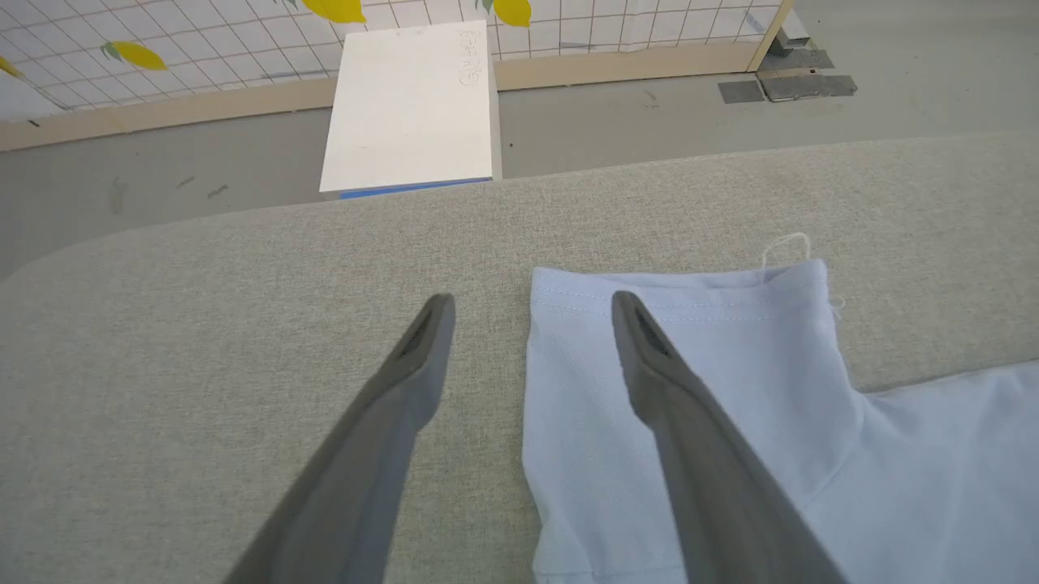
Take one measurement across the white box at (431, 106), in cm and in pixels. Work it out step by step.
Actual span ≈ 22.7 cm
Edge pixels: (331, 117), (496, 99)
Span in pixels = √((496 - 331)² + (117 - 99)²) = 166 px
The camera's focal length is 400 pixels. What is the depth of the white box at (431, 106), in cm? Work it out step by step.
Depth = focal length × actual span / span in pixels = 400 × 22.7 / 166 = 54.7 cm
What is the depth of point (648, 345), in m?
0.09
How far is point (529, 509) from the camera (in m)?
0.15
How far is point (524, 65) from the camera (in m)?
0.66
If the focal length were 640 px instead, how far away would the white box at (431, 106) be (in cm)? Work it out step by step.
Depth = focal length × actual span / span in pixels = 640 × 22.7 / 166 = 87.5 cm
